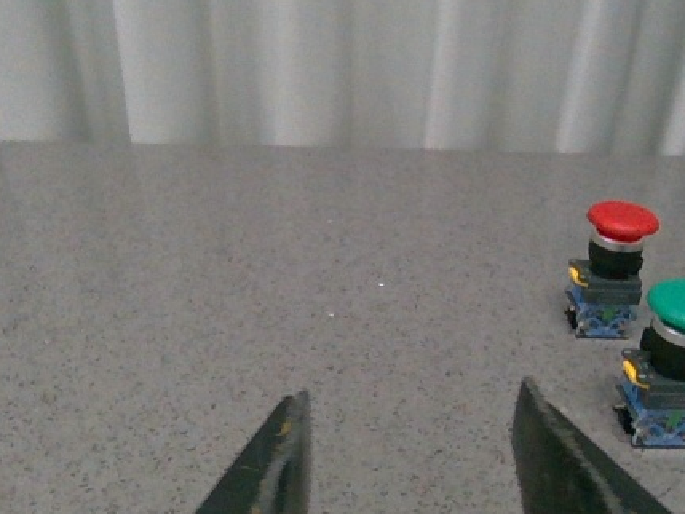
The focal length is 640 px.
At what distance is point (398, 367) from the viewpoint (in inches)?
13.84

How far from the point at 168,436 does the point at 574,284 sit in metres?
0.25

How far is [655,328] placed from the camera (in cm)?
28.0

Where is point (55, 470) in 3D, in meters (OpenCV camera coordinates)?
(-0.129, 0.096, 0.282)

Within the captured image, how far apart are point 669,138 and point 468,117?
0.723 feet

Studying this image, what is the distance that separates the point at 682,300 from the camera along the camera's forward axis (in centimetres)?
27.3

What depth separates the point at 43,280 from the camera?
0.43 meters

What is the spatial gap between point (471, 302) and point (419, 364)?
78mm

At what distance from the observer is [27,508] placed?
263 millimetres

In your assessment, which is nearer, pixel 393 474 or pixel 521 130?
pixel 393 474

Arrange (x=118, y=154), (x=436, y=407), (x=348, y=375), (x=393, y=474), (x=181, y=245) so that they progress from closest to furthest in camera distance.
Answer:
1. (x=393, y=474)
2. (x=436, y=407)
3. (x=348, y=375)
4. (x=181, y=245)
5. (x=118, y=154)

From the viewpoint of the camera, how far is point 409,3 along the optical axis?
24.68 inches

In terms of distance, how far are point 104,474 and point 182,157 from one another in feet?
1.43

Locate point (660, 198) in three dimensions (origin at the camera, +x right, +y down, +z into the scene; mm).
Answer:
(291, -53, 581)

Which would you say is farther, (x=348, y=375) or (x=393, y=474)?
(x=348, y=375)

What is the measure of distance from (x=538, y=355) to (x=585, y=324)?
0.124 ft

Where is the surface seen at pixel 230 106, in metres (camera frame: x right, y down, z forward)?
(-0.120, -0.162, 0.690)

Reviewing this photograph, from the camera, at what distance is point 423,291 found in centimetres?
42.7

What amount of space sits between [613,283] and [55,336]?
32.7cm

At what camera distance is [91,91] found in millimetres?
697

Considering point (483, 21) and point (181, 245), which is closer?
point (181, 245)

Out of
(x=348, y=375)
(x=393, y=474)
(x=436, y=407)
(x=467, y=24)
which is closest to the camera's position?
(x=393, y=474)

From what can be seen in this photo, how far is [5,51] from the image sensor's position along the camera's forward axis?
64.6 cm
